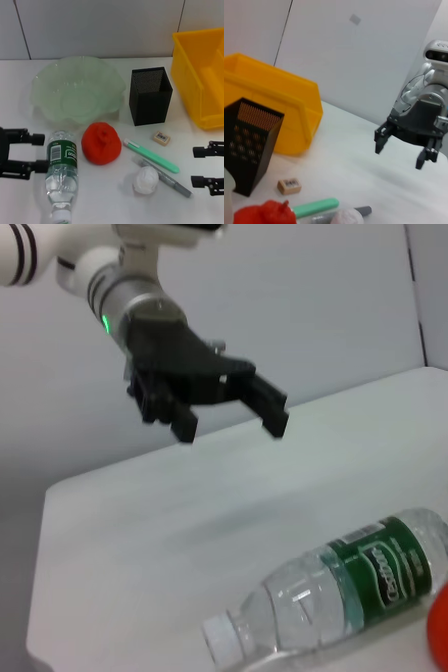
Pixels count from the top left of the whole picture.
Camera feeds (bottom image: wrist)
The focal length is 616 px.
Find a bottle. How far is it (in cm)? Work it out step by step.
Pixel: (347, 580)
Edge pixels: (311, 550), (350, 636)
Size in the image = sqrt((350 - 311)**2 + (636 - 550)**2) = 94 px
Real size ~ 5.9 cm
Depth = focal length * real size / size in the image = 616 * 5.9 / 94 = 38.7 cm
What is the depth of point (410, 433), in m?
0.731
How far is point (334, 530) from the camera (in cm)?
55.6
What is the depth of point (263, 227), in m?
0.837
